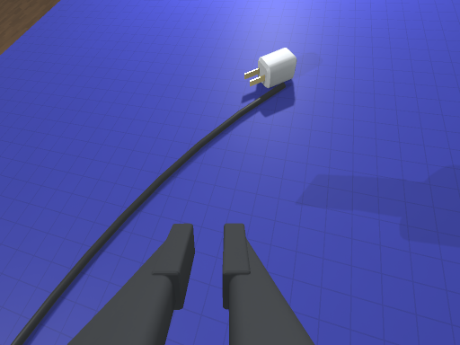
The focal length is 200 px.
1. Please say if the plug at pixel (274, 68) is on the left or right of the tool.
right
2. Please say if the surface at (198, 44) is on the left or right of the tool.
left
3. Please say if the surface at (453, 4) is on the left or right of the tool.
right
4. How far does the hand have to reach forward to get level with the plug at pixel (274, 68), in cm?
13.9 cm
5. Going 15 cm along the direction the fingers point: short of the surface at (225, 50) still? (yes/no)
yes
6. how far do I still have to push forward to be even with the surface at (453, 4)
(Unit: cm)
22.2 cm
